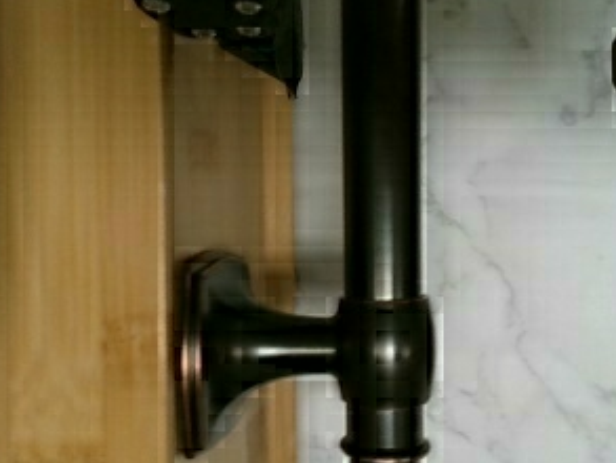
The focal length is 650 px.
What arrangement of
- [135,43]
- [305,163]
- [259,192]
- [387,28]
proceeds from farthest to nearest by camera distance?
[305,163], [259,192], [387,28], [135,43]

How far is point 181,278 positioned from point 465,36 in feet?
0.509

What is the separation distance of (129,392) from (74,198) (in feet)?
0.141

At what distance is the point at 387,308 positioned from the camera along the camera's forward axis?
0.168 m

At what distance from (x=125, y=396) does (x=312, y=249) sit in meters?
0.130

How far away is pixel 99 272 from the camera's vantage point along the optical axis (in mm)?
141

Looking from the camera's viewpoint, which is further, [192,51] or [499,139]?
[499,139]

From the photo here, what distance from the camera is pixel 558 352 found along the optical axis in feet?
0.809

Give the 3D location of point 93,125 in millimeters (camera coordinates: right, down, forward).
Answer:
(-45, -23, 139)

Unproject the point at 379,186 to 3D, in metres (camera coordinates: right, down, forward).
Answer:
(0.019, -0.012, 0.168)

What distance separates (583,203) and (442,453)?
11.2 centimetres

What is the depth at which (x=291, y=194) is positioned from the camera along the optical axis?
0.832 feet

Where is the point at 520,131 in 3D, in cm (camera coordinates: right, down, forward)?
(8.1, -3.8, 24.5)

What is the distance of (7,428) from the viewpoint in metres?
0.147

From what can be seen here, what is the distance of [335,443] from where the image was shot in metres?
0.266

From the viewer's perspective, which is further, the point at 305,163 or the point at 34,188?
the point at 305,163

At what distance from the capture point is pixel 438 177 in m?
0.252

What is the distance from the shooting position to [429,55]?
250 millimetres

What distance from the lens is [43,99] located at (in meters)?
0.141

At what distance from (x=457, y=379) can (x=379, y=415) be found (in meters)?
0.096

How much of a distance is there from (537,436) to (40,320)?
7.50 inches

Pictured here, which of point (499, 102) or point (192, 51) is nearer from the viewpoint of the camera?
point (192, 51)

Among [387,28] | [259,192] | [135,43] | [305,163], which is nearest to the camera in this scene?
[135,43]
